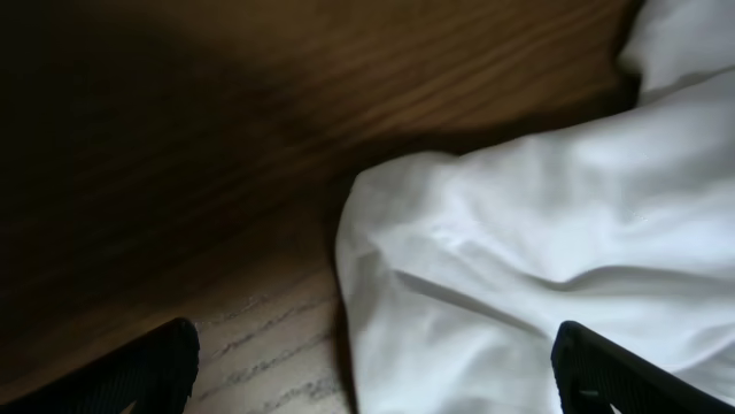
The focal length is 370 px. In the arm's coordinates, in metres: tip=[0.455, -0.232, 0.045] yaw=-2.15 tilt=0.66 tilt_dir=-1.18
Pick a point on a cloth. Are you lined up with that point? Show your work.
Cloth: pixel (544, 230)
Spot straight below the gripper: (314, 304)
Error right in the picture ≈ 0.099 m
Error up in the picture ≈ 0.030 m
Picture right, in the arm's axes = (cos(yaw), sin(yaw)) = (cos(-2.15), sin(-2.15)) = (-0.547, -0.837)
Picture up, in the arm's axes = (-sin(yaw), cos(yaw)) = (0.837, -0.547)
Move = error right × picture right + error up × picture up = 0.099 × (-0.547, -0.837) + 0.030 × (0.837, -0.547) = (-0.029, -0.099) m
Target = tip + move = (0.455, -0.232) + (-0.029, -0.099) = (0.426, -0.331) m
Distance to move = √((-0.029)² + (-0.099)²) = 0.103 m
Lined up (within 0.02 m)? 0.103 ≥ 0.02, so no
